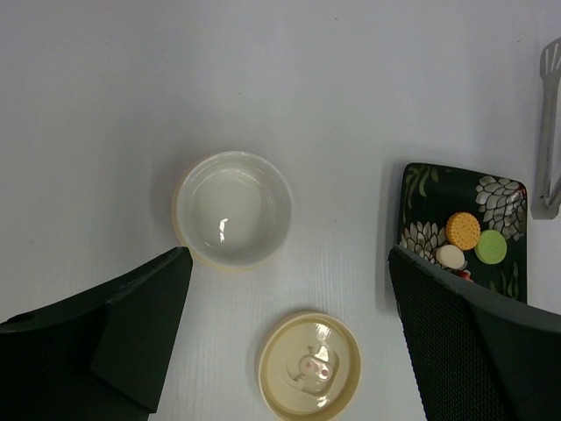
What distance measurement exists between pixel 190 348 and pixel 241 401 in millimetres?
77

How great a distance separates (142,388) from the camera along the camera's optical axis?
0.341 ft

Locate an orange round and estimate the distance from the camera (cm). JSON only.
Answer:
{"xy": [463, 231], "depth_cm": 42.7}

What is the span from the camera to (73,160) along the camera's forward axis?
329 mm

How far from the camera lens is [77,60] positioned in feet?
1.110

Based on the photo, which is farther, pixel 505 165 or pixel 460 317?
pixel 505 165

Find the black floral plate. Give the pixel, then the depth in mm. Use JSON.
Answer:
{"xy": [422, 189], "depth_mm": 420}

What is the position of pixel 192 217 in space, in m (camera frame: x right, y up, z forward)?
(-0.090, -0.006, 0.333)

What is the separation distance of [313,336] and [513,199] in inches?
12.67

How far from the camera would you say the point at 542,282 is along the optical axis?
48.1 cm

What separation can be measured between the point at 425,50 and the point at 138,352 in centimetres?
50.1

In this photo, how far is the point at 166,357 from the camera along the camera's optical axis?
12.3cm

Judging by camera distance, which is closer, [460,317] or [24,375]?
[24,375]

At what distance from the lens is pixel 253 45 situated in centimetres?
39.2

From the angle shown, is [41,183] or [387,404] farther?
[387,404]

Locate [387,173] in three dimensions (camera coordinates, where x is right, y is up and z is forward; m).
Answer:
(0.128, 0.047, 0.426)

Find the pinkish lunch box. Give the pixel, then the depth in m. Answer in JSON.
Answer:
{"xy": [309, 367], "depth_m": 0.369}

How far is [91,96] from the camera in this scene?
13.34 inches

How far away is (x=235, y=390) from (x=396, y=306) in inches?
8.37

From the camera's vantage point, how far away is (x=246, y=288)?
0.364 metres
